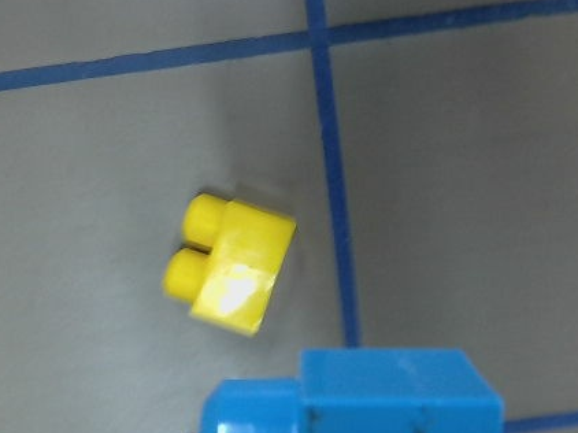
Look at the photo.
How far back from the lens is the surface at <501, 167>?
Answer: ~364 mm.
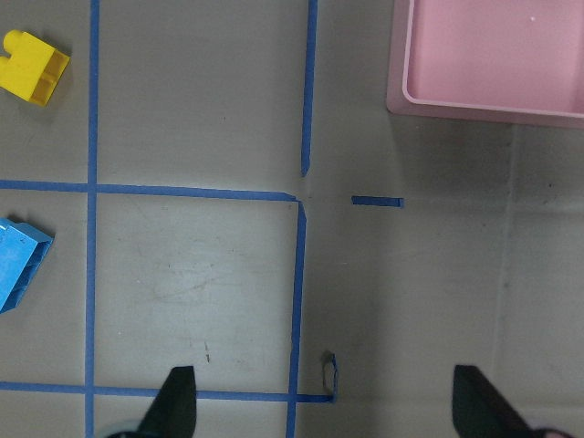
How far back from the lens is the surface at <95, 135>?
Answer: ~472 mm.
